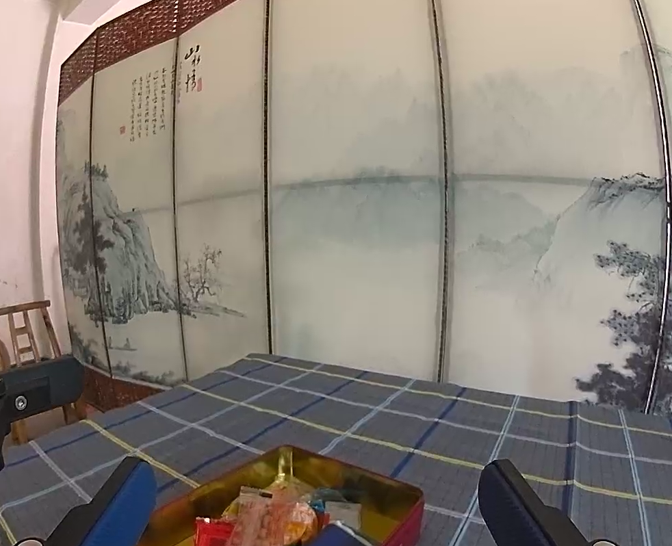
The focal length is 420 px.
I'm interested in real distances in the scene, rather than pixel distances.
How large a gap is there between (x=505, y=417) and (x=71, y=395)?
24.46 inches

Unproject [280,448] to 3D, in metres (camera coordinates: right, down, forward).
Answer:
(-0.058, 0.186, 0.419)

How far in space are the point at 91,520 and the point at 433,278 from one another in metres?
0.891

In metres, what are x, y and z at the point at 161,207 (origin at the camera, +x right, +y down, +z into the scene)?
(-0.629, -0.256, 1.441)

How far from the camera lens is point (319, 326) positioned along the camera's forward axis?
3.527ft

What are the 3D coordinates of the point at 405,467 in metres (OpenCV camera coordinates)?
(0.086, 0.231, 0.463)

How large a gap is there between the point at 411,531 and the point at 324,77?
3.367ft

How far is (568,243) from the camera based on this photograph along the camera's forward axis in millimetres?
760

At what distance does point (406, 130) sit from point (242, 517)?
0.859 m

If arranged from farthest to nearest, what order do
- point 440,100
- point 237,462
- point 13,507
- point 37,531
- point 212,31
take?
point 212,31, point 440,100, point 237,462, point 13,507, point 37,531

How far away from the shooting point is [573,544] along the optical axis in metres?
0.065

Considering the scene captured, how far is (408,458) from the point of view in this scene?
0.483 meters

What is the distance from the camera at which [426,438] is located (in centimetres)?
53.9

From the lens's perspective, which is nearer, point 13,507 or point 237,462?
point 13,507

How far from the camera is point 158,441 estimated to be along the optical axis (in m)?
0.510

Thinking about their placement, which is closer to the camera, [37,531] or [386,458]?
[37,531]

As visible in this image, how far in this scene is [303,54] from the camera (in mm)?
1044

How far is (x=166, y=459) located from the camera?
1.518 feet

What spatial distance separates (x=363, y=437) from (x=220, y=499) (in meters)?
0.247

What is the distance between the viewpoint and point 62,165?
1.723 m

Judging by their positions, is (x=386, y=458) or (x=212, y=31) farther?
(x=212, y=31)

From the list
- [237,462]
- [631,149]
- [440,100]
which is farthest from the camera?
[440,100]

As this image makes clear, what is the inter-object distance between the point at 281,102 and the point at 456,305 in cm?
70.5
